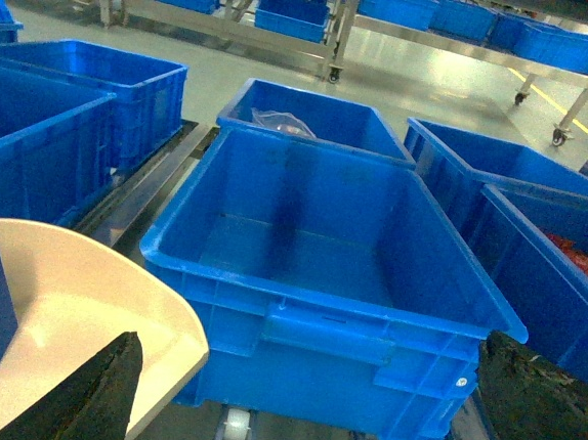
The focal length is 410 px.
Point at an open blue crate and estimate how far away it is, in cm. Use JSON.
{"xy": [333, 266], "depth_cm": 67.5}
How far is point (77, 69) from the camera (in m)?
1.011
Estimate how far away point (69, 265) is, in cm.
28.4
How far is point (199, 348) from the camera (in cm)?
26.3
